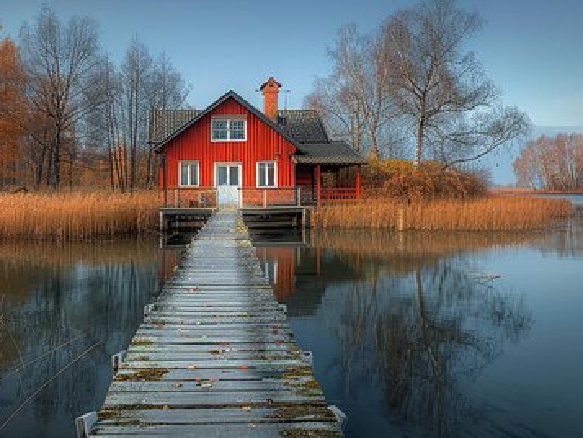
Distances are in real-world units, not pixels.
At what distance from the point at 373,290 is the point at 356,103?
28529 mm

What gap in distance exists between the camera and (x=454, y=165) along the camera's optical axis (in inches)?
1321

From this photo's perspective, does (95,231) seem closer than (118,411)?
No

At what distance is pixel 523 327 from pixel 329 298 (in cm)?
365

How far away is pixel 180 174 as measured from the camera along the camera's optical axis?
2770 cm

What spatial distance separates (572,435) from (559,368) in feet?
7.47

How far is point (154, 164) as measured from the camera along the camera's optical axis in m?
47.8

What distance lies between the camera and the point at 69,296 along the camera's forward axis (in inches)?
462

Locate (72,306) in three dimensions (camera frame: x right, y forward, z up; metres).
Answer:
(-4.29, 10.88, -1.72)

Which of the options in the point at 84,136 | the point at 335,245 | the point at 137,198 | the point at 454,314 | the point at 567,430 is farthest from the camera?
the point at 84,136

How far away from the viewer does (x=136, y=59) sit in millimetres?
43708

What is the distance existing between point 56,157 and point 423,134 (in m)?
21.5

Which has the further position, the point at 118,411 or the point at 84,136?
the point at 84,136

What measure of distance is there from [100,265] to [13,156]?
21199 millimetres

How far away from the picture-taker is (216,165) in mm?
27900

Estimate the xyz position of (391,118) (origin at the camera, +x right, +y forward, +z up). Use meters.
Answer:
(6.32, 38.65, 6.51)

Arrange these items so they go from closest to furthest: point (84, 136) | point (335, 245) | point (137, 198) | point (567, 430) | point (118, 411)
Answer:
point (118, 411) < point (567, 430) < point (335, 245) < point (137, 198) < point (84, 136)

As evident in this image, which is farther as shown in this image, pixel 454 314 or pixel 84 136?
pixel 84 136

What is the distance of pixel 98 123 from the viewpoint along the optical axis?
137 feet

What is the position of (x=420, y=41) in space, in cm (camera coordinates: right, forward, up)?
(670, 3177, 937)

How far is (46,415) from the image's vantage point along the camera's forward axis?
5.87 m

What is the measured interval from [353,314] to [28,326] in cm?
578

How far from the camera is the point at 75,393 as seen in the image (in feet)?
21.5
